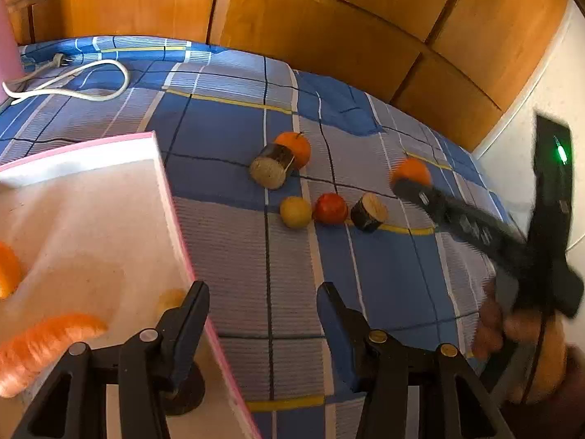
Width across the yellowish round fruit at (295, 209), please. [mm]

26 millimeters

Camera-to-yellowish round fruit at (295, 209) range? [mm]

205 millimeters

